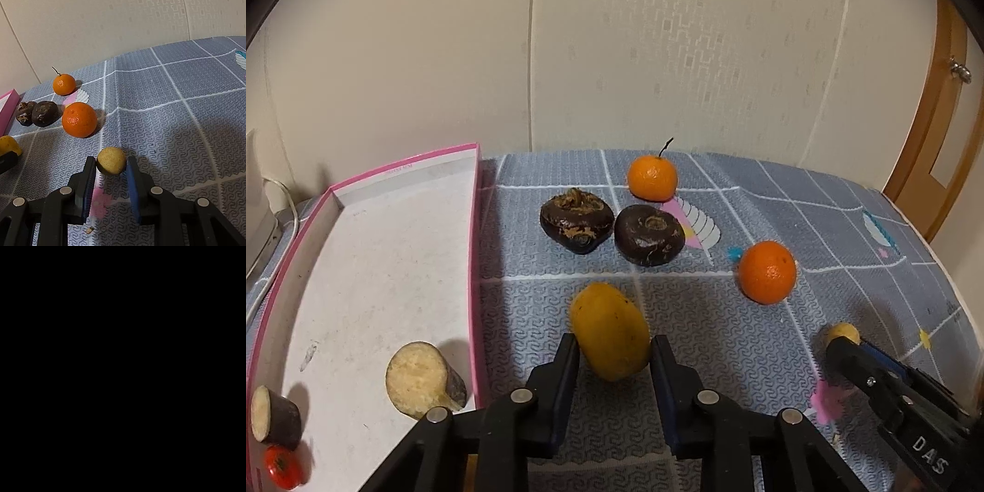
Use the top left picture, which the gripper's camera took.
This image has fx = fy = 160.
Operator: What's the length of the vector from the small round yellow fruit at (111,160) to the mango at (6,144), in millimeters? A rough figure will do. Just the number.
Robot: 146
Operator: I'd like to know the width of the small round yellow fruit at (111,160). Use millimeters. A rough figure will do. Just the number.
Robot: 23
Operator: Please tell me the depth of the mango at (6,144) as seen from the camera. Use millimeters. A rough figure will do. Just the number.
Robot: 167
Operator: Report the depth value at the small round yellow fruit at (111,160). Use millimeters. A rough figure will do. Just the number.
Robot: 113
